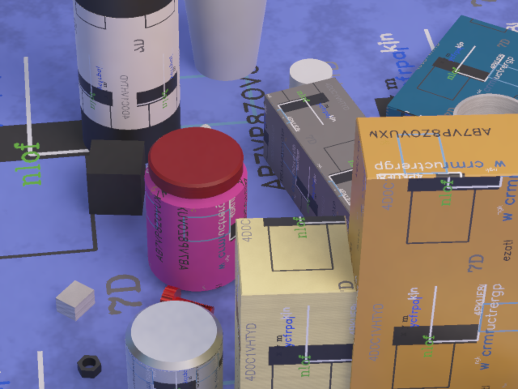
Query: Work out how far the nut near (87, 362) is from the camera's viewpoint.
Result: 121 centimetres
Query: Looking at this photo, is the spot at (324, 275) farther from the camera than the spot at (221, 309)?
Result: nope
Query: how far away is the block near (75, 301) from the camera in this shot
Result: 125 centimetres
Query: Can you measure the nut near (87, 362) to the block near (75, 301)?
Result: 6 centimetres
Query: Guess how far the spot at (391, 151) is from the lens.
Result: 92 centimetres
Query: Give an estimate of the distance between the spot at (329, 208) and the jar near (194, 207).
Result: 13 centimetres
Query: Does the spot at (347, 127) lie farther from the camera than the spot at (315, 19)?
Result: nope
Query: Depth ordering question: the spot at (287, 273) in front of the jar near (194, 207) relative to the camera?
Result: yep
